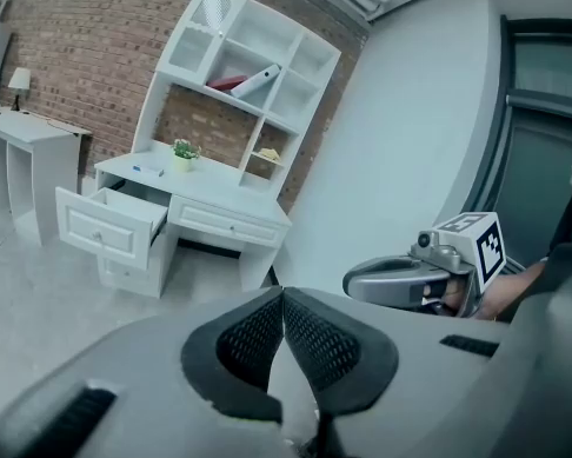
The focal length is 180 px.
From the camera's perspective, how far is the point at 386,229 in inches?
31.84

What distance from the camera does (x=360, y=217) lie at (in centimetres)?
96.7

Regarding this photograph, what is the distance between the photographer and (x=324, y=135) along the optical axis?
55.88 inches

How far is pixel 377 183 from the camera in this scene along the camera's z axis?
2.939ft

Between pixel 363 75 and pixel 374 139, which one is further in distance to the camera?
pixel 363 75

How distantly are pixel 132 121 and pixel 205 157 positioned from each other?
0.643m

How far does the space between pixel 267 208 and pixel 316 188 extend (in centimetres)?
56.2

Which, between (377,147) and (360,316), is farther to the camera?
(377,147)

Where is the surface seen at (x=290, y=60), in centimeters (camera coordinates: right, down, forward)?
(3.3, -101.7, 79.6)

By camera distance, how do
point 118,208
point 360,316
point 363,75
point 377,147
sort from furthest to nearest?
point 363,75
point 377,147
point 118,208
point 360,316

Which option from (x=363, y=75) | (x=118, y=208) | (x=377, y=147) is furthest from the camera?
(x=363, y=75)

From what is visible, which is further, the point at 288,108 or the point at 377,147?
the point at 288,108

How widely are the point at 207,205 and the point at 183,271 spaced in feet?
2.645

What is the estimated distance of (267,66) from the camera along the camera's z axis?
2.833 feet

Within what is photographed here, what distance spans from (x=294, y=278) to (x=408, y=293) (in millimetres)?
1291

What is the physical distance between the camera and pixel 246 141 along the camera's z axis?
1.257m

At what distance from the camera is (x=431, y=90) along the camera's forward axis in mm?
595

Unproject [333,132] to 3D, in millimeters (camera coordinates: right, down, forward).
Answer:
(407, -796, 1322)

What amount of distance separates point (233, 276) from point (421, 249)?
1508 mm

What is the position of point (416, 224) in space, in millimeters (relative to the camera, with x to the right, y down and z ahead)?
(559, -4, 678)

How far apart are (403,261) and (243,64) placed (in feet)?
4.657

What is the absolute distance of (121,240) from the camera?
47.9 cm

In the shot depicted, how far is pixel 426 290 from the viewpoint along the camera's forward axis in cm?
14.7
